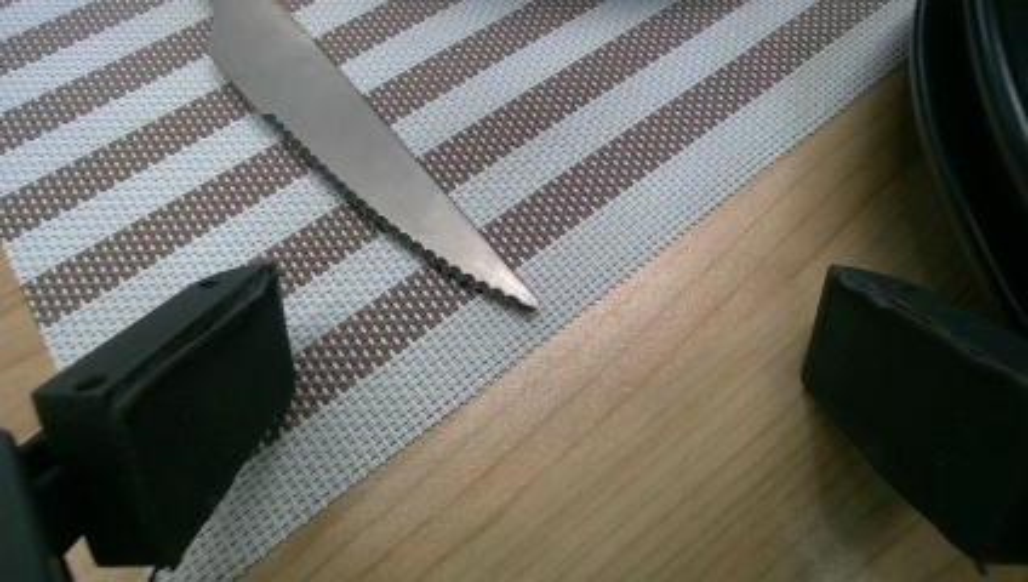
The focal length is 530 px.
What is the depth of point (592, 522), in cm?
8.7
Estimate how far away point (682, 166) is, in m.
0.11
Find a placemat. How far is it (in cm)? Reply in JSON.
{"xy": [629, 110], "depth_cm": 12.0}
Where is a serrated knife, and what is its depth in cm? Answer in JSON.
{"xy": [364, 156], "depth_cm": 11.2}
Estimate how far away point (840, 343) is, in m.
0.08
